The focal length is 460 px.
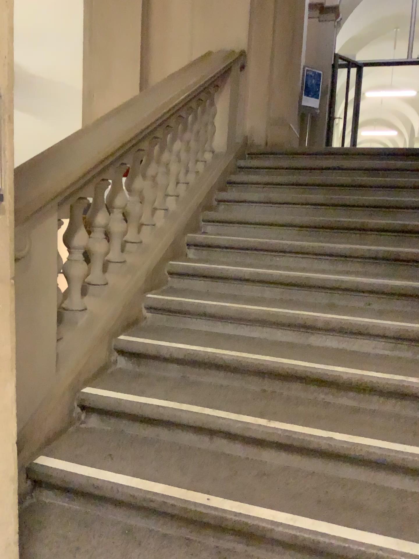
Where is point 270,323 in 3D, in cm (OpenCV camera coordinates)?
(32, 24, 245)

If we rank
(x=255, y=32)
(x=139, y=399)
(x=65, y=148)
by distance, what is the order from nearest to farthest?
(x=139, y=399)
(x=65, y=148)
(x=255, y=32)

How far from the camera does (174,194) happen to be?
10.7 ft

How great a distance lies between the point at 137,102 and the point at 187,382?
1743 millimetres

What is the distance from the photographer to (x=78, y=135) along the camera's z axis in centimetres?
239

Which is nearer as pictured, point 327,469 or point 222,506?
point 222,506

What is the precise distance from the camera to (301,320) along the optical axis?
7.87 feet

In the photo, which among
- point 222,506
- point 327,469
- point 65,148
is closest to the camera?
point 222,506

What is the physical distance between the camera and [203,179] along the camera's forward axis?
3.71 metres

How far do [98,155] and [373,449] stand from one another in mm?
1664

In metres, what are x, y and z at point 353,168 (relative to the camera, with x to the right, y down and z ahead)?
(1.20, -0.92, 3.89)

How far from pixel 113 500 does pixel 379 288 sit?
1698 mm

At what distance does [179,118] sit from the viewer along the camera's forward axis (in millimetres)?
3162

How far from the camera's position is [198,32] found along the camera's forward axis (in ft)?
14.5

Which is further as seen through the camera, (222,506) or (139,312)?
(139,312)

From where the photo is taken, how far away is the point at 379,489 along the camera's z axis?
166cm

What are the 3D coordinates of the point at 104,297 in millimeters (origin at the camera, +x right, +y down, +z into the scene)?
(-544, 98, 2391)

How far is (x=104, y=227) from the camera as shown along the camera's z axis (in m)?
2.45

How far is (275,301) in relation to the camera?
2.54 m

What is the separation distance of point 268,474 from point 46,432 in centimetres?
88

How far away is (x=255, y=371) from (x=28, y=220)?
1172 millimetres

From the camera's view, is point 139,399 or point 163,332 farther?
point 163,332

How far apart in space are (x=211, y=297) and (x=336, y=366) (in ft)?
2.77
